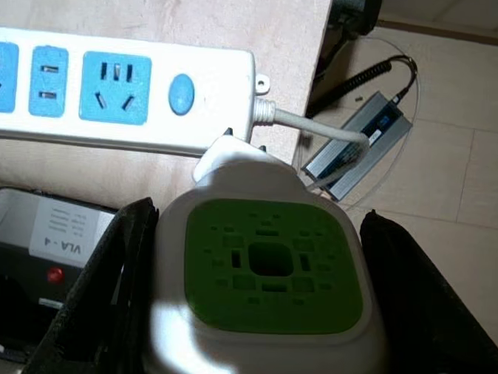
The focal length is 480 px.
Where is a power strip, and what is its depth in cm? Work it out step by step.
Location: (13, 83)
Opposite edges: (86, 143), (96, 37)
Apparent span = √((96 - 86)² + (143 - 37)²) = 106 px
True span ≈ 5.1 cm
Depth = focal length × true span / apparent span = 480 × 5.1 / 106 = 23.1 cm
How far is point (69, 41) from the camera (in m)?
0.232
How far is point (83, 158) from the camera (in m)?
0.271
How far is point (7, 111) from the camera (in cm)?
23.5
